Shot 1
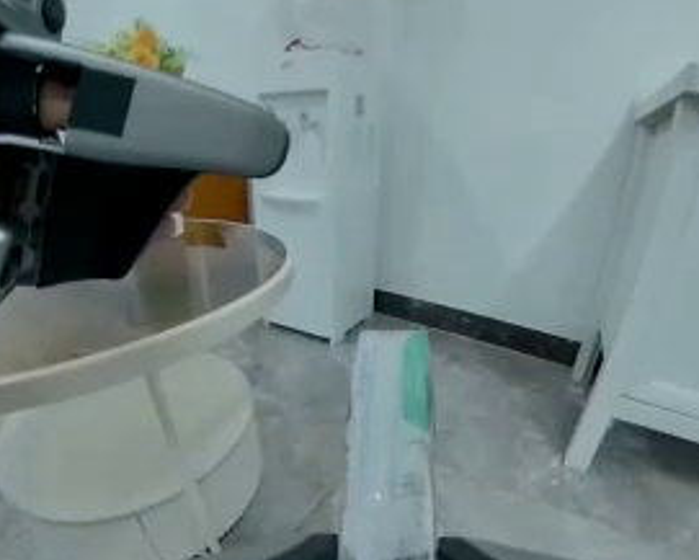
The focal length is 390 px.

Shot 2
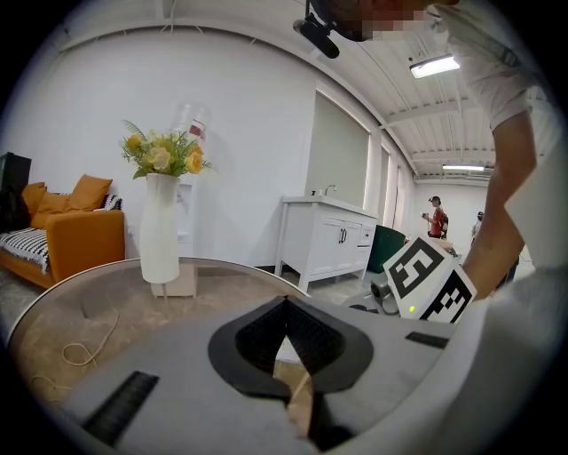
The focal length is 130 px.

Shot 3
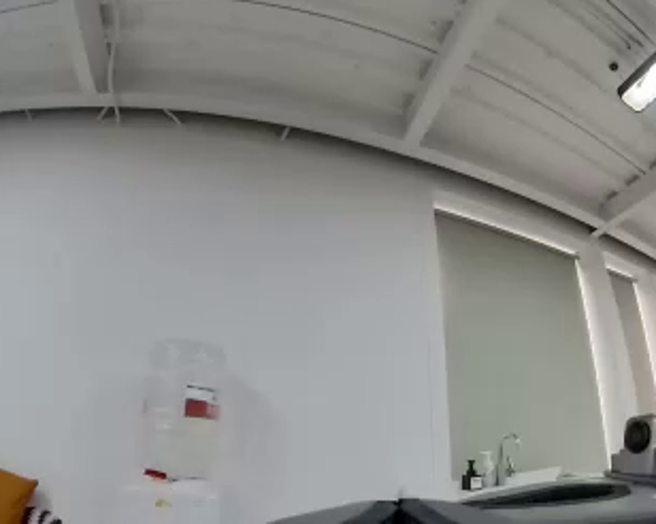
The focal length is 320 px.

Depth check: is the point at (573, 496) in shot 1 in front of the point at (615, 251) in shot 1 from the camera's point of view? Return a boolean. True
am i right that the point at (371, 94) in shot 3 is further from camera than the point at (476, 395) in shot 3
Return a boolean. True
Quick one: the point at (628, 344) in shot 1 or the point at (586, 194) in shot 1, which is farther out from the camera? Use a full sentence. The point at (586, 194) in shot 1 is the more distant one.
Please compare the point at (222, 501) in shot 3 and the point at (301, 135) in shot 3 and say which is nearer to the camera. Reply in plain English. The point at (222, 501) in shot 3, by the look of it.
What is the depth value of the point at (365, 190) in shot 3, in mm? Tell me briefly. Around 1979 millimeters.
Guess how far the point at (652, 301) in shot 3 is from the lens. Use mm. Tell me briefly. Approximately 2388 millimeters.
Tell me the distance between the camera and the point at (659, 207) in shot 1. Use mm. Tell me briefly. Roughly 531 millimeters from the viewpoint.
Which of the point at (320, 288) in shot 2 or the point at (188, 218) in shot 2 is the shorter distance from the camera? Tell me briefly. The point at (188, 218) in shot 2, it seems.
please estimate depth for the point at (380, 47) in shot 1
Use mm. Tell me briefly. It's 1175 millimeters away.
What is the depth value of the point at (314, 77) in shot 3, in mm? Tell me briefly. 1939 millimeters or so.
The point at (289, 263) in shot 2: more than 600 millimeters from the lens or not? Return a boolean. True
